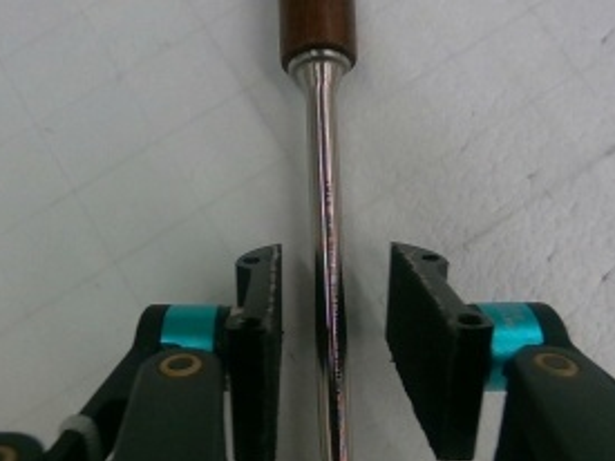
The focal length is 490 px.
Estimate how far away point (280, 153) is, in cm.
11.6
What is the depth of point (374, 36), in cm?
11.9
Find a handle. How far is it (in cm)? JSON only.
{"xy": [305, 34], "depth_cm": 10.6}
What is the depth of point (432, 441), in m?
0.075
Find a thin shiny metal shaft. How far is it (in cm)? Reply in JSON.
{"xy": [320, 68], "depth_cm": 10.8}
